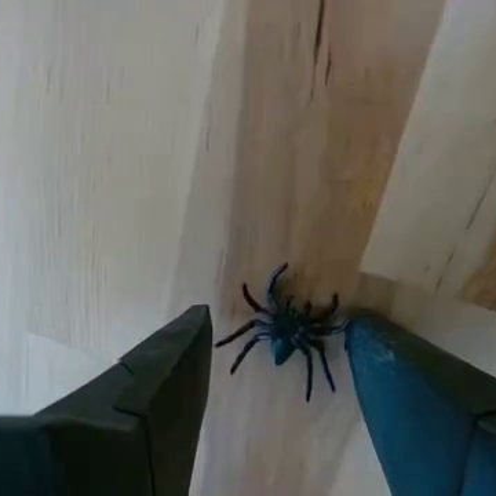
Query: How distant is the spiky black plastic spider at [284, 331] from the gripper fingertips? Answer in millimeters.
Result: around 6 mm
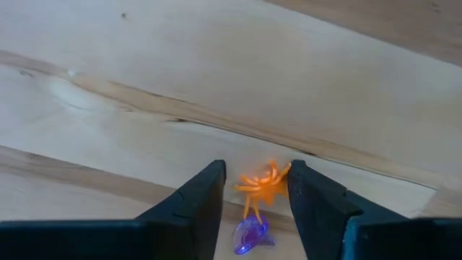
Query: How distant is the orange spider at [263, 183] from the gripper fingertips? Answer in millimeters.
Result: around 7 mm
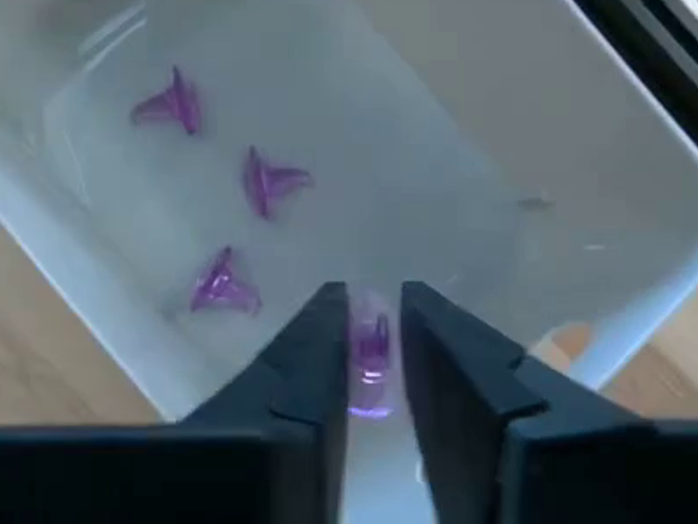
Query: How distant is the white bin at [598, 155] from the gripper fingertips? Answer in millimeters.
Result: around 88 mm
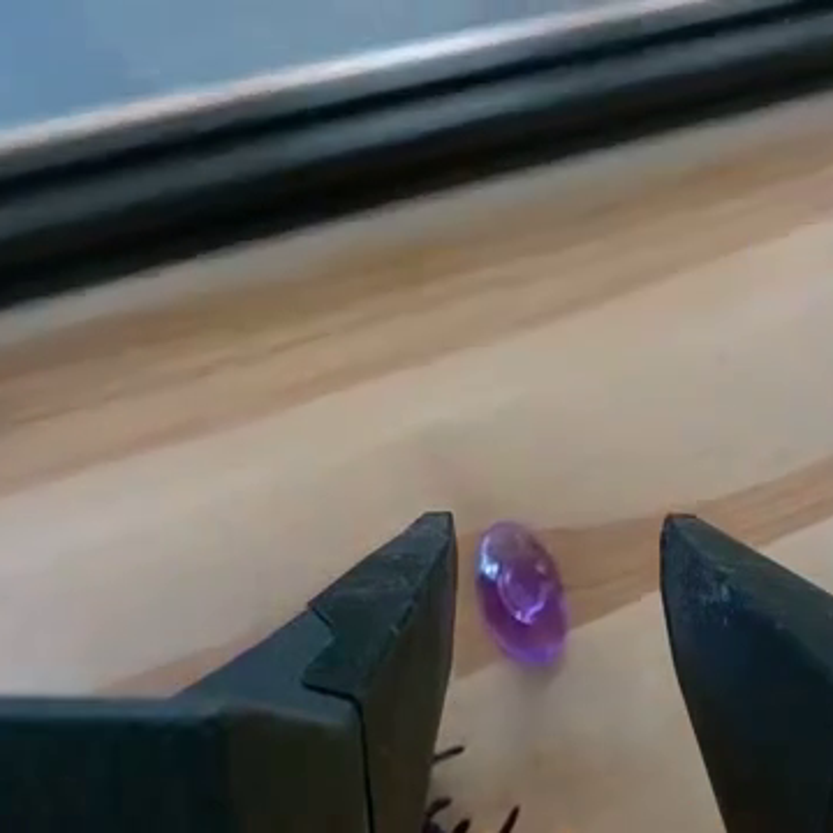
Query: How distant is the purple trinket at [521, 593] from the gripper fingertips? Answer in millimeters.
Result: around 23 mm
